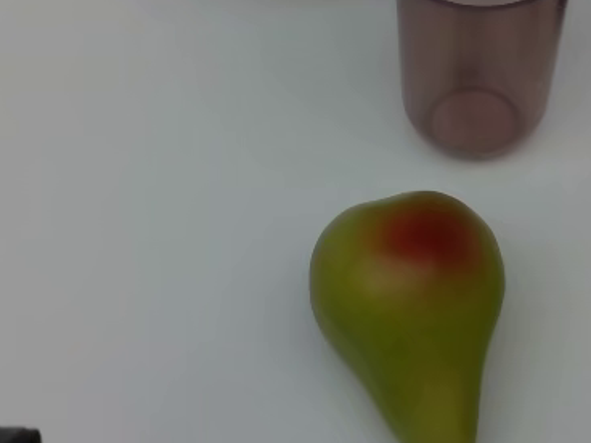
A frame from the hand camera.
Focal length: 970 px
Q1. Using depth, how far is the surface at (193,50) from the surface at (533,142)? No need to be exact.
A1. 17 centimeters

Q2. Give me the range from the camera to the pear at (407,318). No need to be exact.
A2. 33 centimeters

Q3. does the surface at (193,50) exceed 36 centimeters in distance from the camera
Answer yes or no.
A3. yes

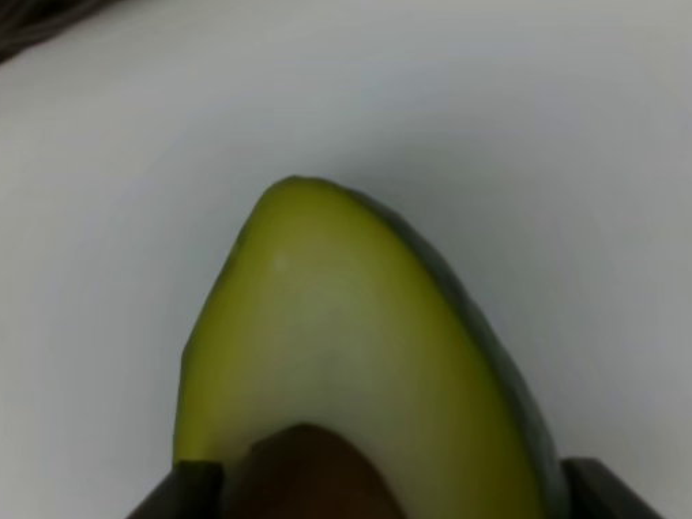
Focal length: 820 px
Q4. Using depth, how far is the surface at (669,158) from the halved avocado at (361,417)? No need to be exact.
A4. 7 centimeters

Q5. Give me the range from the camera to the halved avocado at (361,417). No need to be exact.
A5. 9 centimeters

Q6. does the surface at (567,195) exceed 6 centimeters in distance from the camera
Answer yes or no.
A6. yes

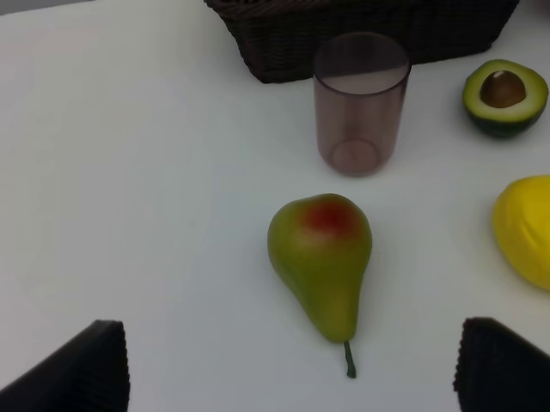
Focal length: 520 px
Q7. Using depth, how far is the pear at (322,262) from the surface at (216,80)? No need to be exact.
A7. 26 centimeters

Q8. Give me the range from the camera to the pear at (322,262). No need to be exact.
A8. 33 centimeters

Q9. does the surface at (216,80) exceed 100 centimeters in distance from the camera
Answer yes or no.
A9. no

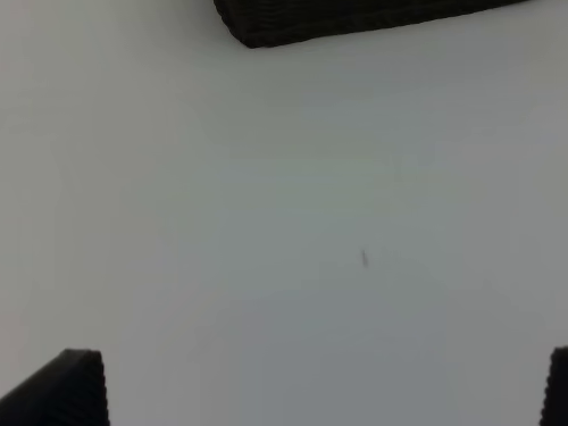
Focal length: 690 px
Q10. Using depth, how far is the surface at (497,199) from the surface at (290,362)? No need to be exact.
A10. 16 centimeters

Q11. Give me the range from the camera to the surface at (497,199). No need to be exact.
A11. 42 centimeters

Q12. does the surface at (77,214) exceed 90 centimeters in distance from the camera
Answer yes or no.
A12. no

